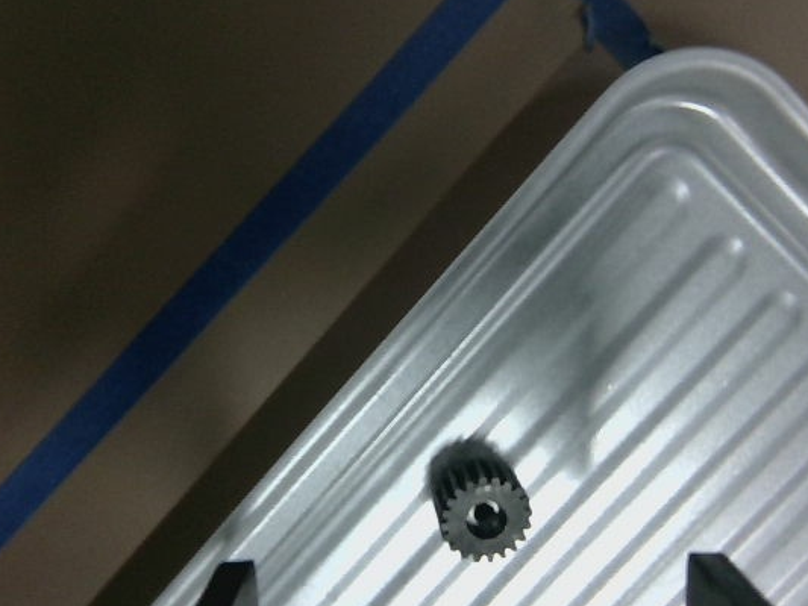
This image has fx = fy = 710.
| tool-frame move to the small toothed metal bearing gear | 0.3 centimeters to the right / 1.7 centimeters up / 0.0 centimeters forward |
